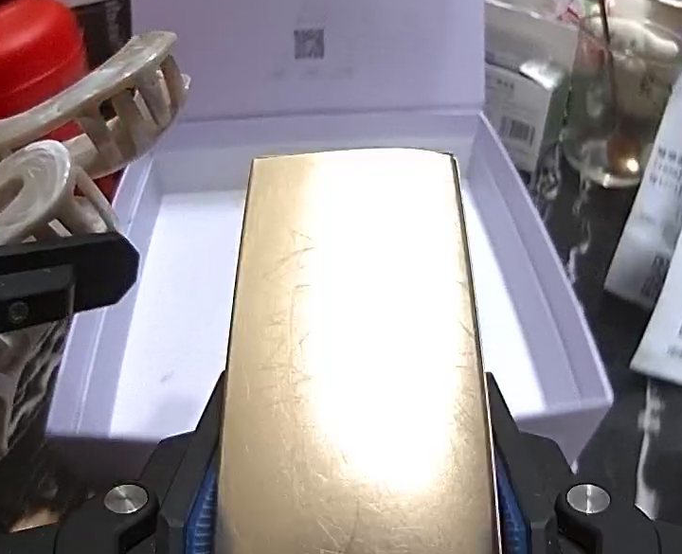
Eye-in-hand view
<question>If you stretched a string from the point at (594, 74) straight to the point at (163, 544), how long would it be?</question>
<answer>Approximately 0.413 metres.</answer>
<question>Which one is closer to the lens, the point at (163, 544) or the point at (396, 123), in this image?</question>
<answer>The point at (163, 544).</answer>
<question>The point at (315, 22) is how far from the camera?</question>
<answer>Approximately 0.328 metres.</answer>
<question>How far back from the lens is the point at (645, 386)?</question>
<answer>Approximately 0.273 metres.</answer>
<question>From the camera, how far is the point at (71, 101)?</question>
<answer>Approximately 0.136 metres.</answer>
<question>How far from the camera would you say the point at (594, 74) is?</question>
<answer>Approximately 0.379 metres.</answer>
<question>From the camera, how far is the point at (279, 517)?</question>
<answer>Approximately 0.087 metres.</answer>
